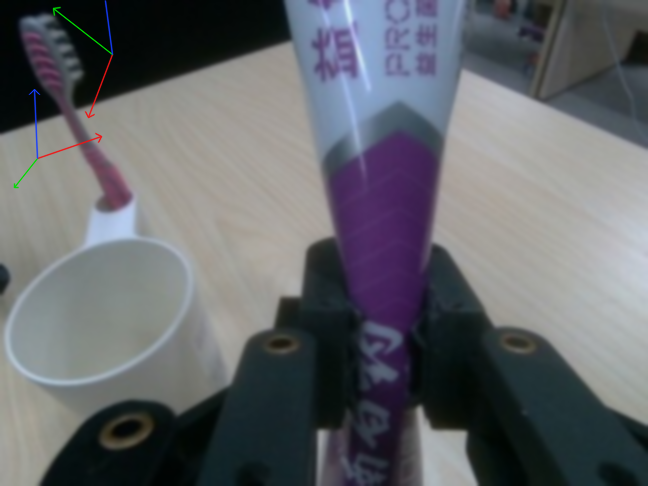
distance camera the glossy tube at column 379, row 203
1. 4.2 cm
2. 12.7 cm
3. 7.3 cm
3

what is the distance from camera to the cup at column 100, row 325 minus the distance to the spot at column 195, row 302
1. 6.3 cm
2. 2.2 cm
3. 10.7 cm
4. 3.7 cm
4

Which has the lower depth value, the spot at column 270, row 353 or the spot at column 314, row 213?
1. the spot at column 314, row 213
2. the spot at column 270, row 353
2

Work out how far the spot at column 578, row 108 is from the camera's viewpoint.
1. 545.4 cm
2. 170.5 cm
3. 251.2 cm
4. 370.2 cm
2

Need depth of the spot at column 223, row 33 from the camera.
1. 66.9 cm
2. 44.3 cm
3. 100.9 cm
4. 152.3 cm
1

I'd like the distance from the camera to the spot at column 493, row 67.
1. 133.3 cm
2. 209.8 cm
2

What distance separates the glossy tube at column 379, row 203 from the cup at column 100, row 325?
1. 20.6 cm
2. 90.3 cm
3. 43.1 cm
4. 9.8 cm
1

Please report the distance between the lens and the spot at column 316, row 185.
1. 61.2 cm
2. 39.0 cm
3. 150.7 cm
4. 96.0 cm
2

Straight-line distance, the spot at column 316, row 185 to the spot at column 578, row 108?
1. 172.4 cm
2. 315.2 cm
1

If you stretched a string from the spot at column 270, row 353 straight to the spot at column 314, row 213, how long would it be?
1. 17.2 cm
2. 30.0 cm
2

